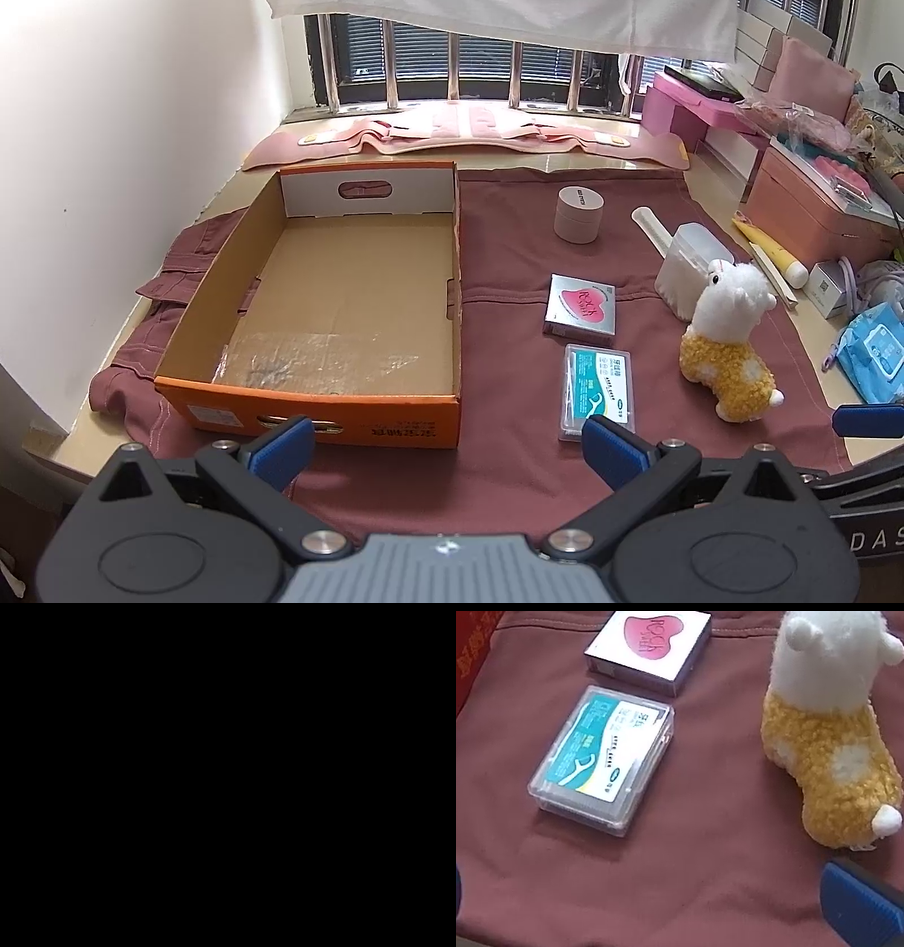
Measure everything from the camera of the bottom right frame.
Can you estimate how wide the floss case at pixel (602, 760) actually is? 6.2 cm
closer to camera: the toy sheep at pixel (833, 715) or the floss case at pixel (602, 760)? the toy sheep
